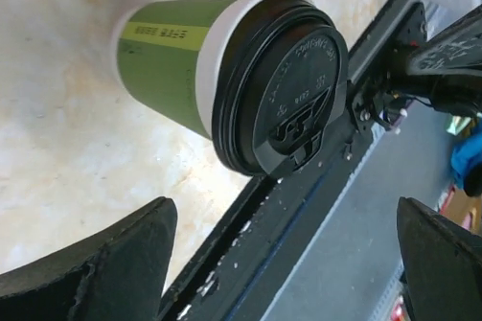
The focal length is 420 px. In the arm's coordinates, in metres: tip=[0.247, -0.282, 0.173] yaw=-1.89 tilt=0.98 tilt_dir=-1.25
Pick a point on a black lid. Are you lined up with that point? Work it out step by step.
Black lid: pixel (285, 61)
Where the gripper would land if it went straight down: (80, 126)
Gap right in the image: about 0.036 m
Gap up in the image: about 0.045 m
Image right, in the arm's axes = (cos(yaw), sin(yaw)) = (cos(-1.89), sin(-1.89)) = (-0.314, -0.949)
Image up, in the arm's axes = (-sin(yaw), cos(yaw)) = (0.949, -0.314)
Move = gap right * image right + gap up * image up = 0.036 * (-0.314, -0.949) + 0.045 * (0.949, -0.314) = (0.031, -0.048) m
Goal = tip + move = (0.247, -0.282) + (0.031, -0.048) = (0.278, -0.330) m
Distance to move = sqrt(0.031^2 + (-0.048)^2) = 0.057 m
Lined up (within 0.02 m)? 0.057 >= 0.02, so no
